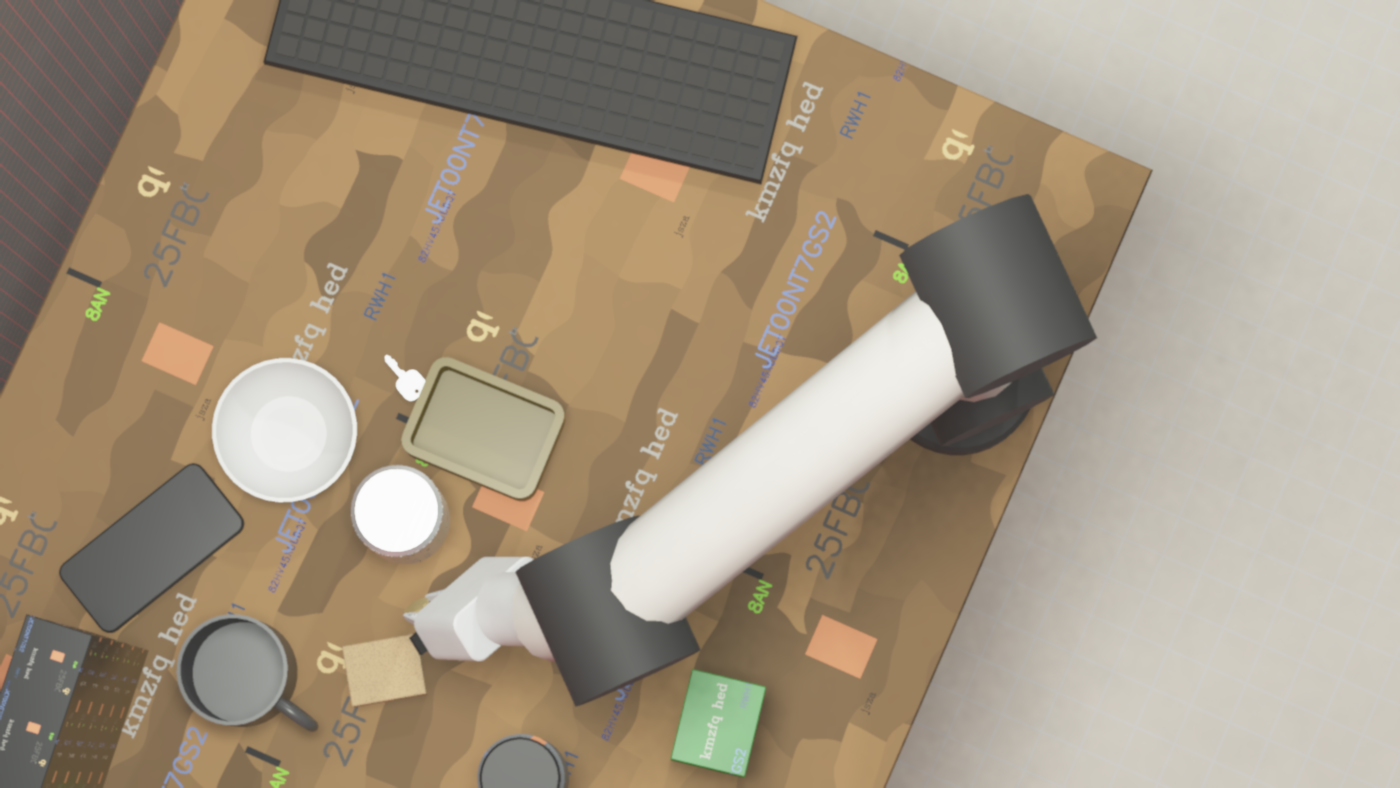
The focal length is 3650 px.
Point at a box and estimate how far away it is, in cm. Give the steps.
Pixel: (718, 723)
Endpoints: (707, 768), (729, 678)
Apparent size = sqrt((729 - 707)^2 + (768 - 678)^2) = 93 px
True size: about 7.3 cm
Distance from the camera = focal length * true size / apparent size = 3650 * 7.3 / 93 = 286.5 cm
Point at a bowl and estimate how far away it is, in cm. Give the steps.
Pixel: (284, 430)
Endpoints: (212, 430), (355, 430)
Apparent size = 355 - 212 = 143 px
True size: about 11.8 cm
Distance from the camera = focal length * true size / apparent size = 3650 * 11.8 / 143 = 301.2 cm
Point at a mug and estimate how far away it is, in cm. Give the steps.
Pixel: (240, 673)
Endpoints: (177, 666), (297, 674)
Apparent size = sqrt((297 - 177)^2 + (674 - 666)^2) = 120 px
True size: about 10.1 cm
Distance from the camera = focal length * true size / apparent size = 3650 * 10.1 / 120 = 307.2 cm
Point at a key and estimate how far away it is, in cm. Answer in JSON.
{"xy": [407, 380], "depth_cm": 306.7}
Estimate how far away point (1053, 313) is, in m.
2.476
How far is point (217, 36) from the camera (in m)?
3.101
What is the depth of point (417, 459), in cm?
305.7
